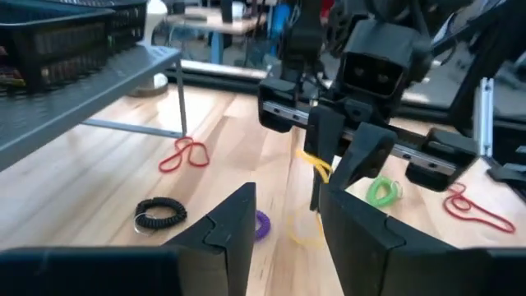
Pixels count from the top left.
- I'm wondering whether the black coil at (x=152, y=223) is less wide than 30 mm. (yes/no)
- No.
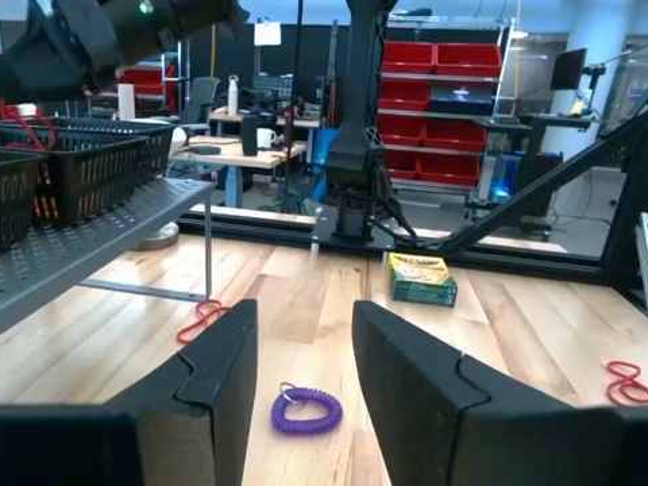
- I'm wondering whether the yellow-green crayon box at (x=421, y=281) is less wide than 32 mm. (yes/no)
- No.
